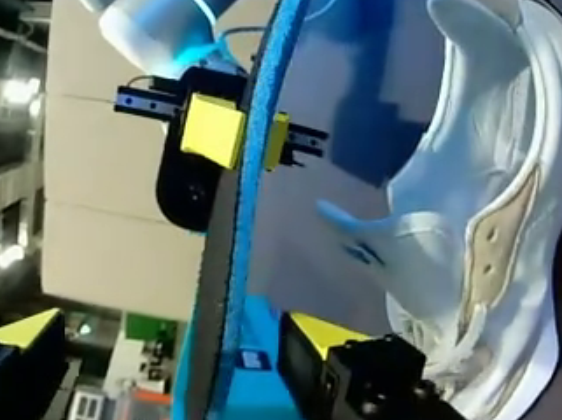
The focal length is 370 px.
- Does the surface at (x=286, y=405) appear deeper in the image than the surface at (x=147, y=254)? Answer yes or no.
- no
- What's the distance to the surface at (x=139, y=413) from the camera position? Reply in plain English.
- The z-distance from the camera to the surface at (x=139, y=413) is 265 centimetres.
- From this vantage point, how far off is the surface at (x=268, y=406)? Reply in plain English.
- In this image, the depth of the surface at (x=268, y=406) is roughly 42 centimetres.
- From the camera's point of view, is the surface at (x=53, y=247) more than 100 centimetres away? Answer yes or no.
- yes
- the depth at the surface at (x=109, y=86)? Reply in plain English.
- The distance between the lens and the surface at (x=109, y=86) is 194 centimetres.
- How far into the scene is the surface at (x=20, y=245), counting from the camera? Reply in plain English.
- The camera sees the surface at (x=20, y=245) at a depth of 600 centimetres.
